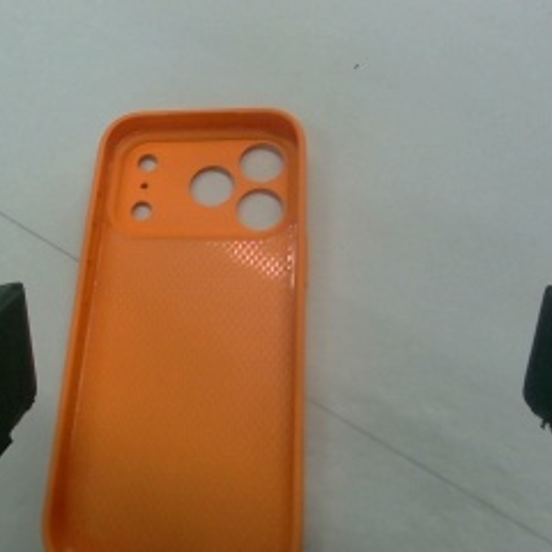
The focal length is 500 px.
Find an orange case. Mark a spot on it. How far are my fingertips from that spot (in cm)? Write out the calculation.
Where the fingertips would meet: pixel (271, 304), depth ≈ 11.2 cm
Orange case: pixel (175, 477), depth ≈ 15.4 cm
Forward = object depth - fingertip depth = 15.4 - 11.2 = 4.2 cm
Right of the fingertips ≈ -2.6 cm
Down from the fingertips ≈ 5.6 cm
Total distance = sqrt(forward^2 + right^2 + down^2) = sqrt(4.2^2 + (-2.6)^2 + 5.6^2) = 7.5 cm
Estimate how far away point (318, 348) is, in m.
0.163
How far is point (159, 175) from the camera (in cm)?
19.1
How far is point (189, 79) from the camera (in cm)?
20.8
